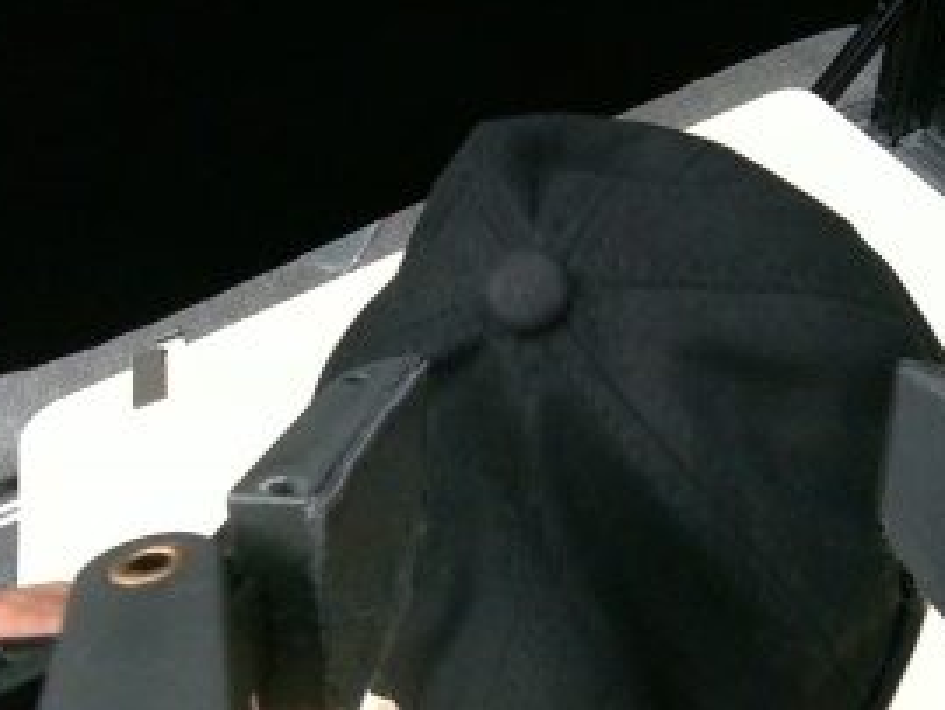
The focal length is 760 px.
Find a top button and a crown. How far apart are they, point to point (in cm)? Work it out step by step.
Top button: pixel (530, 292), depth ≈ 14.3 cm
Crown: pixel (645, 456), depth ≈ 14.1 cm
Gap in the image plane ≈ 3.7 cm
Depth gap = 14.3 - 14.1 = 0.2 cm
Straight-line distance = √(gap in the image plane² + depth gap²) = √(3.7² + 0.2²) = 3.7 cm
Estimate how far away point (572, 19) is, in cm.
121.0
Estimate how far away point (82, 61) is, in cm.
93.3
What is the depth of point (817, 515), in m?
0.15
